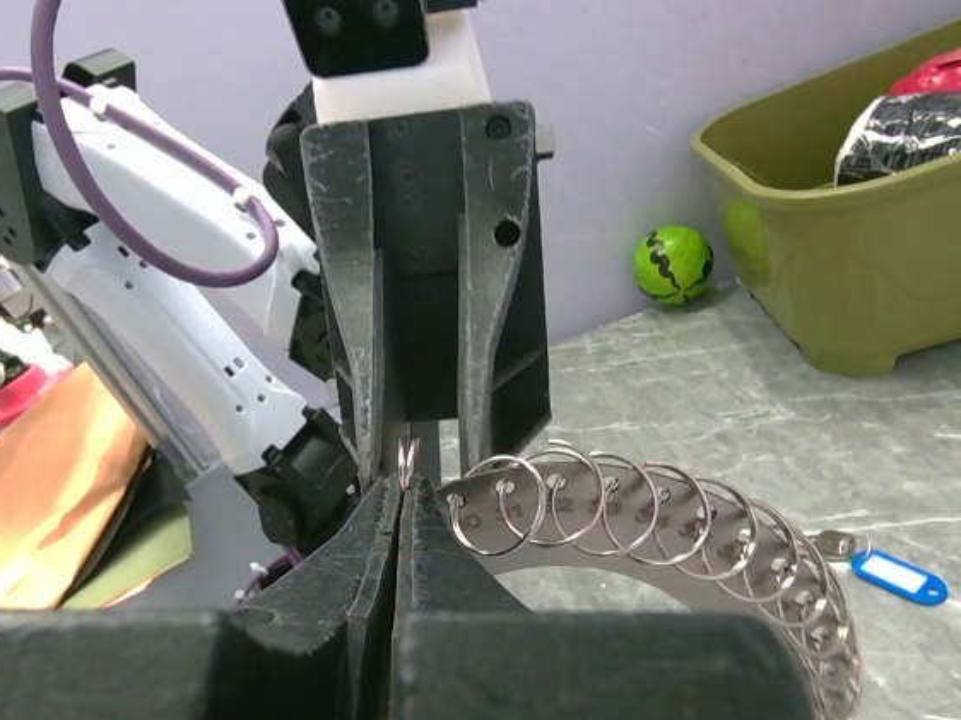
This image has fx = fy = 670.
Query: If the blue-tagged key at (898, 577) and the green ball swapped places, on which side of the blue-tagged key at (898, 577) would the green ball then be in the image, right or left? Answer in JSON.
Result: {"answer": "right"}
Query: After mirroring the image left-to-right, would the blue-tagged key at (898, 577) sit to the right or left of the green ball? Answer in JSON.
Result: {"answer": "left"}
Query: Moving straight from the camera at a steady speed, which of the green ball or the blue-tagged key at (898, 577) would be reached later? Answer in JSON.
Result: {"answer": "the green ball"}
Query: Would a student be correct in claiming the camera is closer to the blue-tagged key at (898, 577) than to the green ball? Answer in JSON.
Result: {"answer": "yes"}
